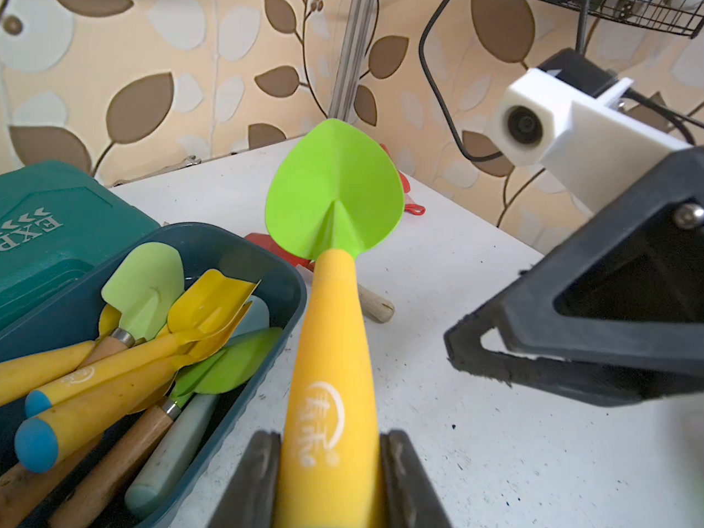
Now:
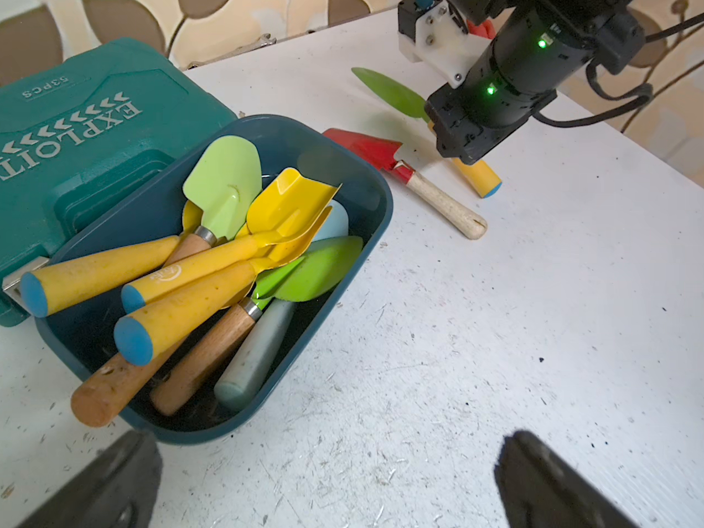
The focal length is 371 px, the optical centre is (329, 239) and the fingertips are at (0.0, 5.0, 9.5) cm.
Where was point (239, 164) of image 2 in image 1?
[161, 268]
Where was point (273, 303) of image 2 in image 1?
[193, 399]
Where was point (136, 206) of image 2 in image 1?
[49, 314]
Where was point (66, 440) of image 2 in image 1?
out of view
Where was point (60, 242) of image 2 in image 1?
out of view
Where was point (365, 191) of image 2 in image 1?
[282, 285]
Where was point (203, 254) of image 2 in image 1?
[120, 354]
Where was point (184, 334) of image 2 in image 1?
[95, 435]
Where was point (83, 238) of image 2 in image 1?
out of view
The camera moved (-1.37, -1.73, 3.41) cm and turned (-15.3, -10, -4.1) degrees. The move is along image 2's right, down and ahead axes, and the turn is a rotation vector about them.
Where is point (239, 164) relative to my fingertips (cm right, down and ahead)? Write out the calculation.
Match in image 1: (161, 268)
Lens distortion: small
Corrected for the turn = (161, 268) rotated by (15.3, 10, 4.1) degrees = (234, 160)
Parallax in x = 234 - 239 = -5 px, too small to triangulate
Depth by eye ~ 32.3 cm
Right of the camera ~ -7.8 cm
Down from the camera ~ -6.1 cm
Offset = (right, down, depth) - fingertips = (-7.8, -6.1, 32.3) - (0.0, 5.0, 9.5) = (-7.8, -11.1, 22.8) cm
Between the fingers? no
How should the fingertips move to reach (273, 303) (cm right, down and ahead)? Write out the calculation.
Match in image 1: (193, 399)
Lens distortion: small, but non-square pixels can throw off triangulation
Depth by eye ~ 27.7 cm
Right of the camera ~ -4.2 cm
Down from the camera ~ 4.5 cm
Offset = (right, down, depth) - fingertips = (-4.2, 4.5, 27.7) - (0.0, 5.0, 9.5) = (-4.2, -0.5, 18.2) cm
Between the fingers? no
